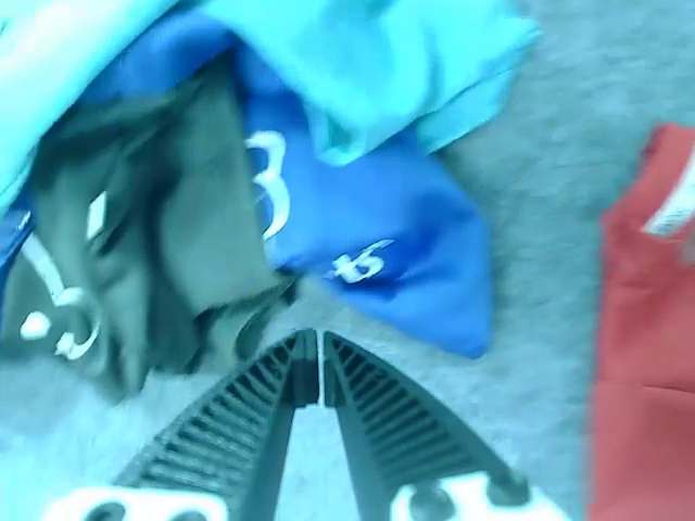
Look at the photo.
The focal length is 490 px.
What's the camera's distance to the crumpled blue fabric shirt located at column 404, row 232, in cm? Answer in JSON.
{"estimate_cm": 20.7}
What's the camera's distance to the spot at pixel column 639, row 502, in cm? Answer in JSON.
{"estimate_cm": 23.0}
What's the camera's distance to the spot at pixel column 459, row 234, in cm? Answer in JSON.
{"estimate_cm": 20.9}
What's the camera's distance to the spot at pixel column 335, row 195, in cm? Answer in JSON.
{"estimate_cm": 20.2}
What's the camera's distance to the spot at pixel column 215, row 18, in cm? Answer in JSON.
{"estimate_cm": 16.7}
